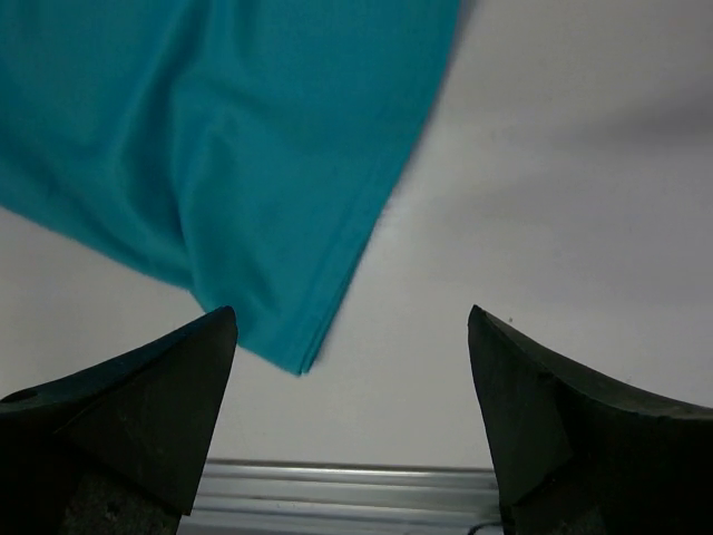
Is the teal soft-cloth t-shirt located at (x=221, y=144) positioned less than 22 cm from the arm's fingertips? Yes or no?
Yes

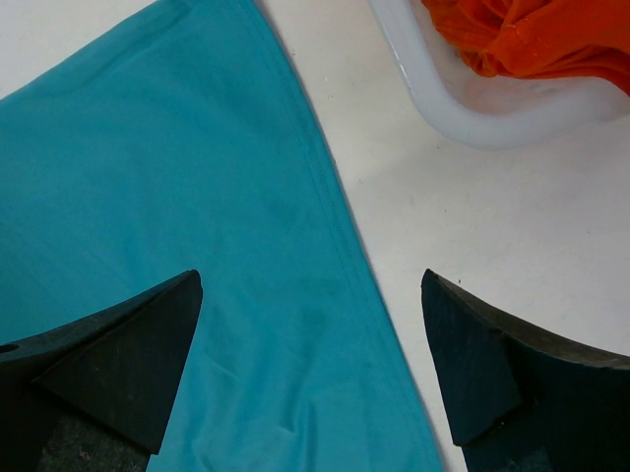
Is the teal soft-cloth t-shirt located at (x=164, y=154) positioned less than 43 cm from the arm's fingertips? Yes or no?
Yes

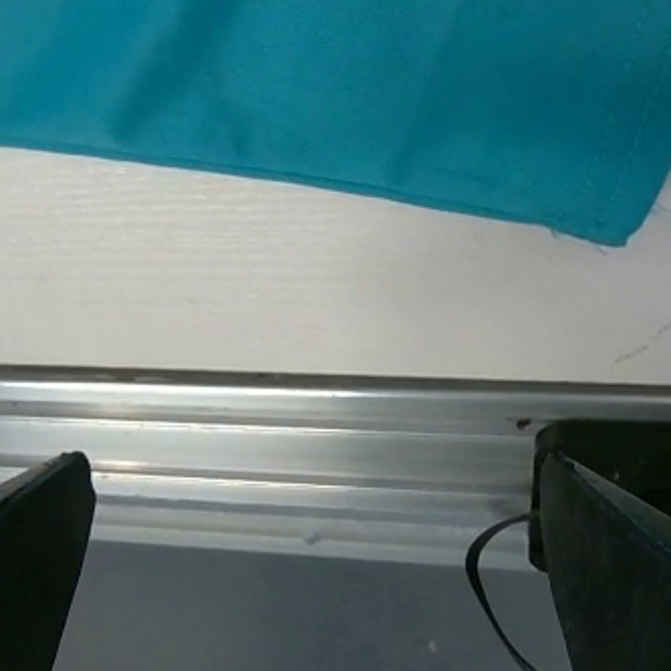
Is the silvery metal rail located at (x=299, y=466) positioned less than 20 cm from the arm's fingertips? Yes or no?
Yes

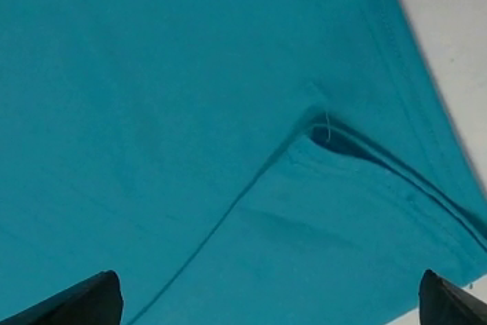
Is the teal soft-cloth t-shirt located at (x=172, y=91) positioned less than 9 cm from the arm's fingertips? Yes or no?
No

